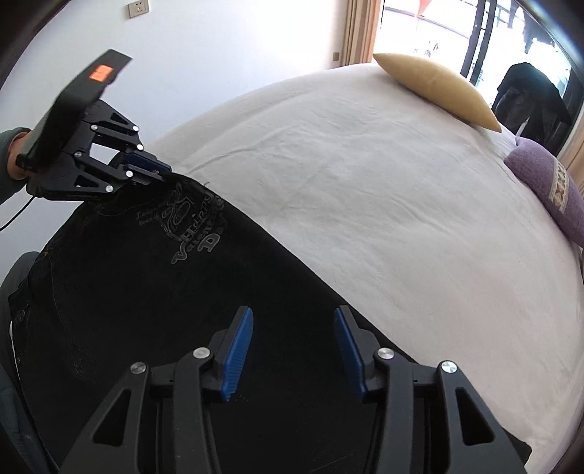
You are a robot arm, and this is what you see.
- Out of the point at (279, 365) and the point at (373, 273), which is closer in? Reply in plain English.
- the point at (279, 365)
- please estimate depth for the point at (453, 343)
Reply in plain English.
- Maybe 152 mm.
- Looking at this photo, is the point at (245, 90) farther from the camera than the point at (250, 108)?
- Yes.
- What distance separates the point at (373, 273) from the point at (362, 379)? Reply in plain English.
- Just about 126 mm.
